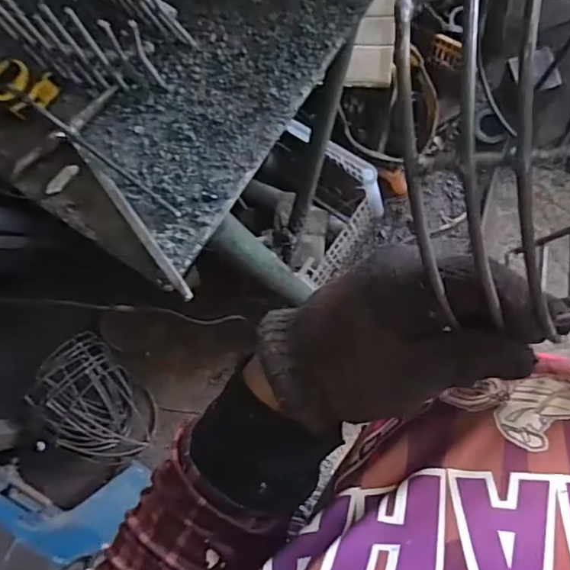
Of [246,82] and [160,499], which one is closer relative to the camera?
[160,499]

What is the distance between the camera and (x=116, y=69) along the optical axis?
0.521 metres

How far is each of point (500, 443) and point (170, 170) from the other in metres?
0.362

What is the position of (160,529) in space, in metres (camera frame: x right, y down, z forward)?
(-0.066, 0.134, 0.307)

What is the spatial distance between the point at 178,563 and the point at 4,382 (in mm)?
1539

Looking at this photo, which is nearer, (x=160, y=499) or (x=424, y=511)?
(x=424, y=511)

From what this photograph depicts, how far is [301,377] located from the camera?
0.271m

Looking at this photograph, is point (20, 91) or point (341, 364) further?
point (20, 91)

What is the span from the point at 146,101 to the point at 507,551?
46.7cm

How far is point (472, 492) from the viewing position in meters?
0.262

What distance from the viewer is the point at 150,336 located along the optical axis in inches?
58.19

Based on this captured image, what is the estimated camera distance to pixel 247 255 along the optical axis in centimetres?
71.1

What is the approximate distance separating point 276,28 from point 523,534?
0.456 m

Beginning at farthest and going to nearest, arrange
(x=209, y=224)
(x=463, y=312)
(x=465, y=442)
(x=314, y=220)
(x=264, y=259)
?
(x=314, y=220) > (x=264, y=259) > (x=209, y=224) > (x=465, y=442) > (x=463, y=312)

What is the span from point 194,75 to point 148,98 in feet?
0.154

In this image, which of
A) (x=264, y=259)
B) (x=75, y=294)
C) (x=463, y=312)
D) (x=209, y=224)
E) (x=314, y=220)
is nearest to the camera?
(x=463, y=312)

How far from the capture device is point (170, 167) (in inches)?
19.90

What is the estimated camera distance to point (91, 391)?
137.1cm

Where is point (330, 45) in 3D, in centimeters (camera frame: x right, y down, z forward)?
(4.4, -21.3, 48.8)

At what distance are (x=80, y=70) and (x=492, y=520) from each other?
498 mm

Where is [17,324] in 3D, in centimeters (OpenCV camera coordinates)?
(-73.0, 11.2, 161.7)

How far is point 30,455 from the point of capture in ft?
4.928

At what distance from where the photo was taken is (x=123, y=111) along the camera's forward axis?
0.529m
